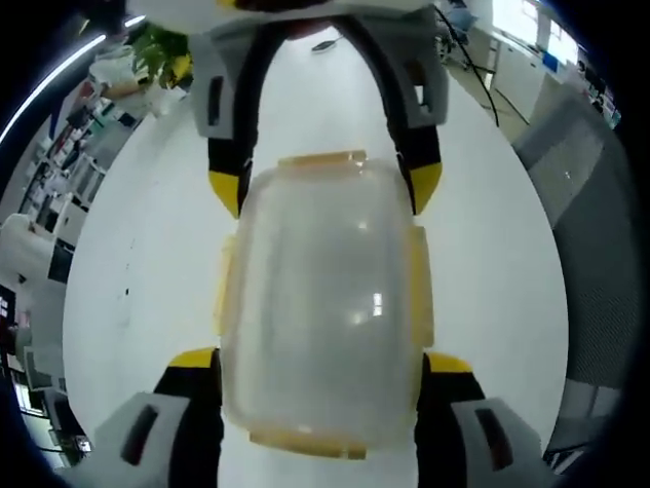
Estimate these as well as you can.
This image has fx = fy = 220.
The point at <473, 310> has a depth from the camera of 14.6 cm.
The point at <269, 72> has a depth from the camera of 41.6 cm.
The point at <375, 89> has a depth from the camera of 29.5 cm.
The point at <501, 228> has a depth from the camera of 16.9 cm.
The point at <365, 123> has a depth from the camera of 25.5 cm.
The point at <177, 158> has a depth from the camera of 32.3 cm.
